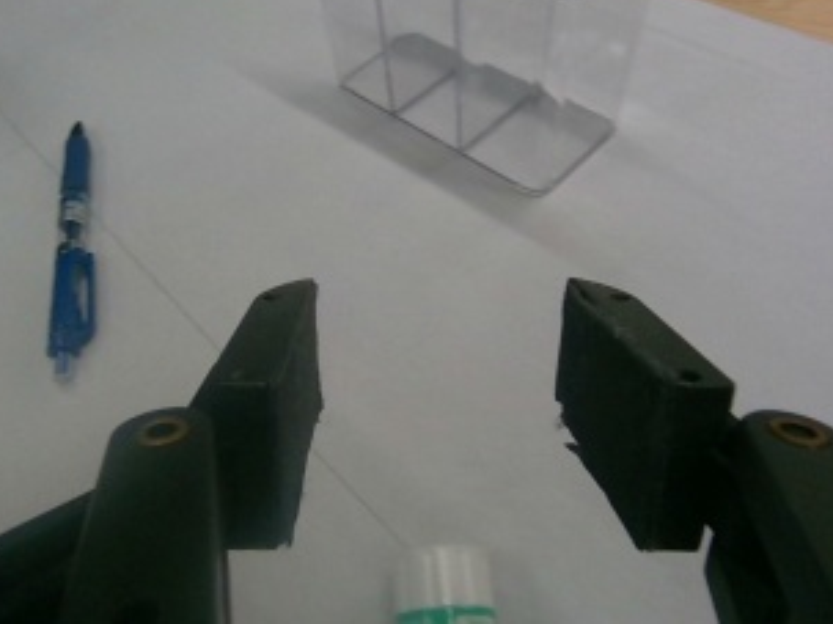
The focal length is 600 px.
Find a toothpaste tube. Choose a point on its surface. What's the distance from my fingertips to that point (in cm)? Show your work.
Where the fingertips would meet: pixel (433, 328), depth ≈ 11.2 cm
Toothpaste tube: pixel (438, 586), depth ≈ 14.2 cm
Ahead = object depth - fingertip depth = 14.2 - 11.2 = 3.0 cm
Right of the fingertips ≈ 0.4 cm
Down from the fingertips ≈ 6.4 cm
Distance = √(ahead² + right² + down²) = √(3.0² + 0.4² + 6.4²) = 7.1 cm
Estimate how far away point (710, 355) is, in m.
0.195
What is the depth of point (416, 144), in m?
0.270
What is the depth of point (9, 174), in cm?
29.2
